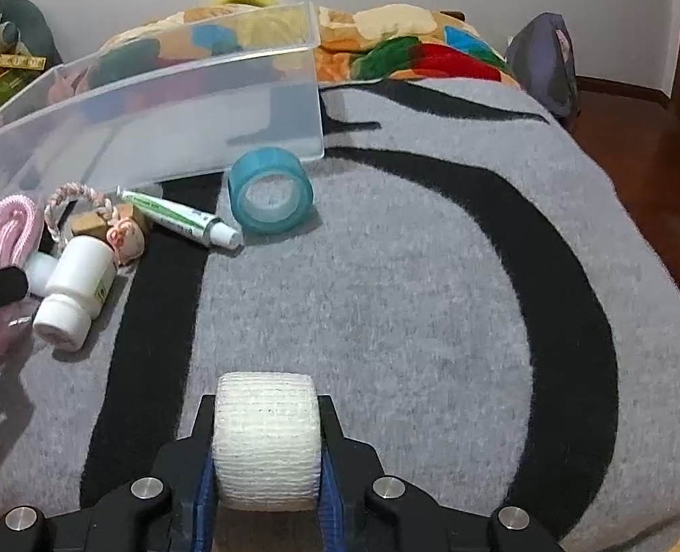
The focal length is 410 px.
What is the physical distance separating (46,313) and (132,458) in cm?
7.5

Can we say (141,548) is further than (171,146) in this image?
No

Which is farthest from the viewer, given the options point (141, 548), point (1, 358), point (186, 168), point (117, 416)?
point (186, 168)

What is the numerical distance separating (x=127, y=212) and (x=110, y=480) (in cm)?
13.1

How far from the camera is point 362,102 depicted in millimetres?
292

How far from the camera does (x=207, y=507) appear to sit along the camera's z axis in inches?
2.78

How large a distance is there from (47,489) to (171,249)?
12.9cm

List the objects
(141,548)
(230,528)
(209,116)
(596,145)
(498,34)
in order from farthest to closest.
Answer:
(498,34) > (596,145) > (209,116) > (230,528) > (141,548)

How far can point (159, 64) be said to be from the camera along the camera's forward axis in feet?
1.027

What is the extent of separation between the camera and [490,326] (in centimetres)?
15.3

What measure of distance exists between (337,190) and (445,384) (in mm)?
119

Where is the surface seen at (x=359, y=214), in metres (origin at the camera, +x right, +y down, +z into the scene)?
(0.010, -0.030, 0.201)

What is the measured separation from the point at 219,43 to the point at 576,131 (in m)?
1.627

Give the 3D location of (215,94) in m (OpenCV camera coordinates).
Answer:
(-0.063, -0.100, 0.202)

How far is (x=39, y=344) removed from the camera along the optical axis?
0.160 meters

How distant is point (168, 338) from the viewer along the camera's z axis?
0.158 metres

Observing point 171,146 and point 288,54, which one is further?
point 171,146

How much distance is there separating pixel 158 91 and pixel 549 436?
24.0 cm

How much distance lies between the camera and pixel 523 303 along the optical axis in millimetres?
159

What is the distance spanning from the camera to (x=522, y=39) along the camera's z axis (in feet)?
4.650

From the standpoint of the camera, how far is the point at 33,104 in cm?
26.8

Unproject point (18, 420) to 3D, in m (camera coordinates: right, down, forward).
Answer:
(-0.137, 0.062, 0.131)

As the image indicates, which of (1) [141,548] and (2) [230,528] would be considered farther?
(2) [230,528]
